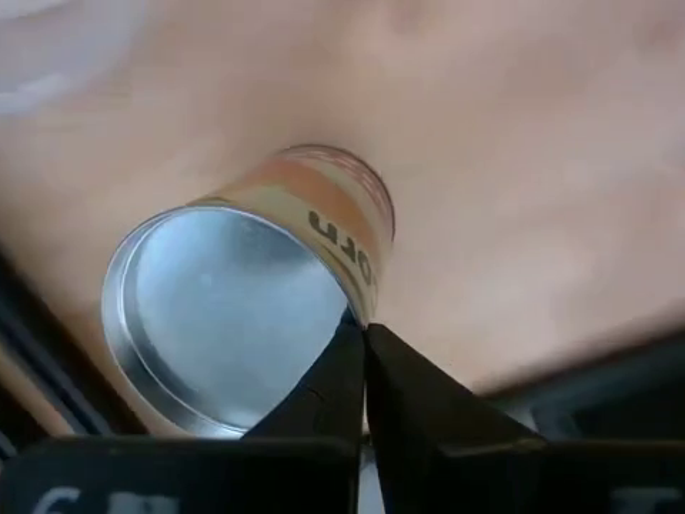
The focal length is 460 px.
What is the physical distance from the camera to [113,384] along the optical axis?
24.6cm

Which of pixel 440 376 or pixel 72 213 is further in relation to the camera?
pixel 72 213

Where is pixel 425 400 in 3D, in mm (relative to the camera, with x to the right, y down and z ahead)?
(12, 21, 70)

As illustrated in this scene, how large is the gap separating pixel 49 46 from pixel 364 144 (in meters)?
0.131

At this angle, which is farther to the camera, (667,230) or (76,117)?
(667,230)

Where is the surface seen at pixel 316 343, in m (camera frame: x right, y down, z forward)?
(-0.007, 0.024, 0.128)

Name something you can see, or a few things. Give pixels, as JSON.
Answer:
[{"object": "orange band", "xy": [334, 203]}]

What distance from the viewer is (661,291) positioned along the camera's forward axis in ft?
0.836

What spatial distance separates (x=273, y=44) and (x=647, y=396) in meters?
0.282

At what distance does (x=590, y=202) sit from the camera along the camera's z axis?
226mm

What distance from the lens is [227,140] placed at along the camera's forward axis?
196mm

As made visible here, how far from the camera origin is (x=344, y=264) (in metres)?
0.114

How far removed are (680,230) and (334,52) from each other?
192 mm

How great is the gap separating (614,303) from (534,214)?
0.076m

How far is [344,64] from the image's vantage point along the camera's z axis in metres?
0.188

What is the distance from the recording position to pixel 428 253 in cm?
23.1

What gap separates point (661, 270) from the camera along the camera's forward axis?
0.249 m

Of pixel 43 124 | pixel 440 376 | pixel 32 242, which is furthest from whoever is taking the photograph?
pixel 32 242
